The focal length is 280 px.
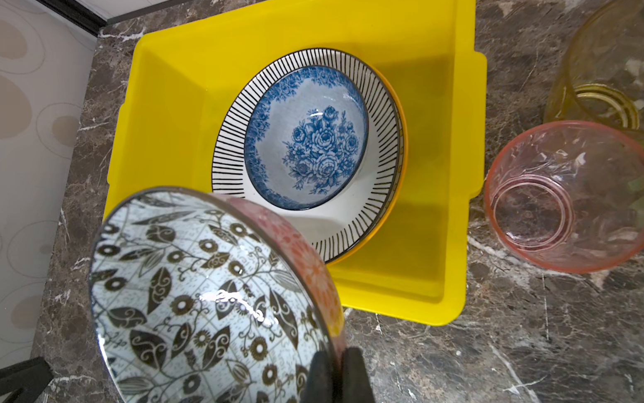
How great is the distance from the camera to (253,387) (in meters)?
0.15

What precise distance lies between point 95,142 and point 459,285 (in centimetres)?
63.0

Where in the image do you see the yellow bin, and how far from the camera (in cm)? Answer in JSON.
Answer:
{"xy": [181, 88], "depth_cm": 38.5}

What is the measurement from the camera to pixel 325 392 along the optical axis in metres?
0.07

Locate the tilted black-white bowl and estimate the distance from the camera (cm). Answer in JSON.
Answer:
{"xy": [198, 304], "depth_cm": 15.7}

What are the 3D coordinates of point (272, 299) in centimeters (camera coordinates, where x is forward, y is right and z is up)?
(15.0, -2.6, -4.9)

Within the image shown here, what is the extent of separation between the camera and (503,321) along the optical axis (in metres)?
0.23

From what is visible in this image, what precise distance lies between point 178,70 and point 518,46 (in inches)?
15.48

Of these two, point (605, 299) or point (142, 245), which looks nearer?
point (142, 245)

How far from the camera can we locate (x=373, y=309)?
18.4 centimetres

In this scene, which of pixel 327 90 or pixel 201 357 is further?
pixel 327 90

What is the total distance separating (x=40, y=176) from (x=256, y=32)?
1.855ft

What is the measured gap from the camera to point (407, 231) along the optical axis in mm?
270

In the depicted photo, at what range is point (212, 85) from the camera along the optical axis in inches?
15.85

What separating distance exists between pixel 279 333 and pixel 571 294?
9.26 inches

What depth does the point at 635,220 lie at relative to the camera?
0.486 feet

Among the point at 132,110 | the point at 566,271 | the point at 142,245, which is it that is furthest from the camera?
the point at 132,110

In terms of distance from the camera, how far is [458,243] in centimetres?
16.8

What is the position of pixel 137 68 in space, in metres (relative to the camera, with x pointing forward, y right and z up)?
(0.338, -0.212, 0.144)
